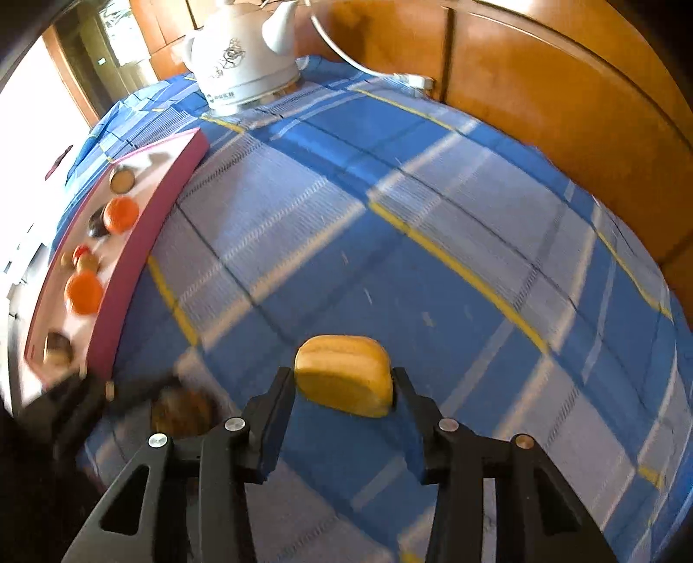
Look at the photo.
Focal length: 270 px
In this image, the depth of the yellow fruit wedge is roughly four inches.
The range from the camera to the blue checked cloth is seven inches.
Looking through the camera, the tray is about nine inches away.
